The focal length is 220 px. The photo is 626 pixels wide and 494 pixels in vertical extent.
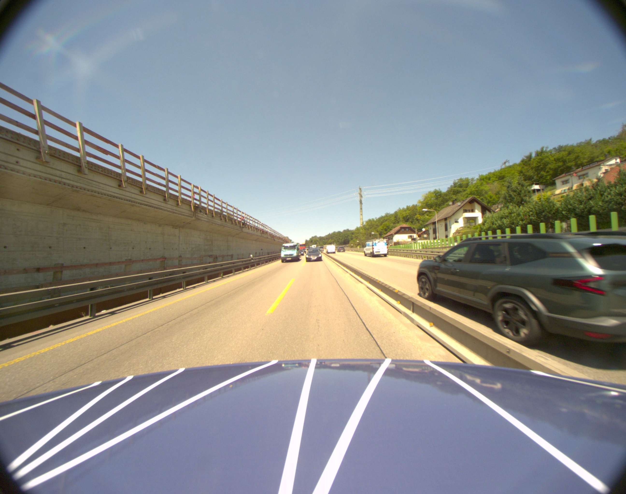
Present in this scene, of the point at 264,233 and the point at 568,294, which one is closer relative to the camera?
the point at 568,294

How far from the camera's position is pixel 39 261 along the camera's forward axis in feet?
23.9

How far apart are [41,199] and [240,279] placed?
8308mm

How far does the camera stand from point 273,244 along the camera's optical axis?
5212cm

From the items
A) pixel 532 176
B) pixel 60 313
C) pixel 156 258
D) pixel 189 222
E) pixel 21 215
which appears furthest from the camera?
pixel 532 176

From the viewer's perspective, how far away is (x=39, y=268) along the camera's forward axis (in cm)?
730

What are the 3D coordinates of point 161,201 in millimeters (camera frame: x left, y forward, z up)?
(8131, 11688, 2551)

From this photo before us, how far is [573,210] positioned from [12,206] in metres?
29.1

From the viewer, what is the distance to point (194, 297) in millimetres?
8289

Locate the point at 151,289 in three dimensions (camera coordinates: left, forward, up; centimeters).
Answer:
(548, 742, -135)

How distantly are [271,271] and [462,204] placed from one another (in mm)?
58265

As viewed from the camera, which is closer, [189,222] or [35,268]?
[35,268]

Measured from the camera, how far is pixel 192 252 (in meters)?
16.4

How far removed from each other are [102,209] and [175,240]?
5527 millimetres

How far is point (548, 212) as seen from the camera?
708 inches

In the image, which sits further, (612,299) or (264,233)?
(264,233)

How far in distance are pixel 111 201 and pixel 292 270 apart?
11.1 metres

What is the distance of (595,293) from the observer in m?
2.38

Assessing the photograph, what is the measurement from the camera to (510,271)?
3418 mm

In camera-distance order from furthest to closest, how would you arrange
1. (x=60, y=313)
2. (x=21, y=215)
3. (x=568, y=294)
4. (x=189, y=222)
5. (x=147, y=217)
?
1. (x=189, y=222)
2. (x=147, y=217)
3. (x=21, y=215)
4. (x=60, y=313)
5. (x=568, y=294)

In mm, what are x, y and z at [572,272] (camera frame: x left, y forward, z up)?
(-3174, 2706, -286)

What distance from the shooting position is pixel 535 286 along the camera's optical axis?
3.01 metres

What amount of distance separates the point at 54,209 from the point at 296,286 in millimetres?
9065
